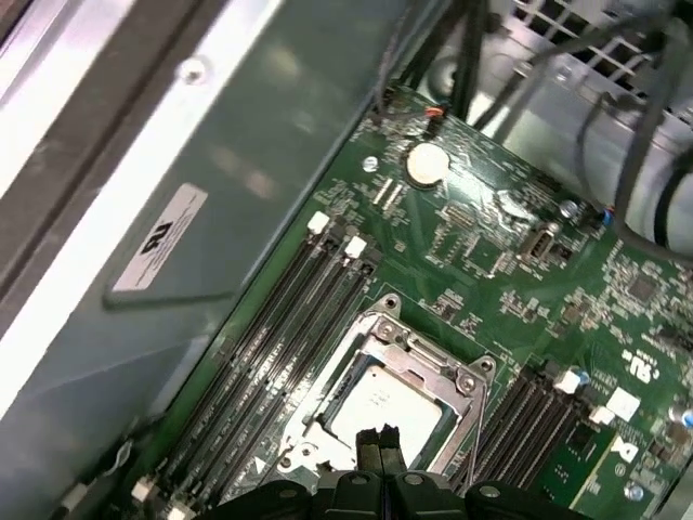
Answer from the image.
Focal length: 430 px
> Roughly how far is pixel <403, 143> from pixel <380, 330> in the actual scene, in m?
0.094 m.
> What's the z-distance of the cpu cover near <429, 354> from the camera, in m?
0.205 m.
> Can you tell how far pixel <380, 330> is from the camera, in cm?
20.5 cm.
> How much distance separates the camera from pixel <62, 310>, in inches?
2.6 in.
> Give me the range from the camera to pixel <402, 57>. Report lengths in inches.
8.5 in.
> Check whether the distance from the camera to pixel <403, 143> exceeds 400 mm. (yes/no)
No.
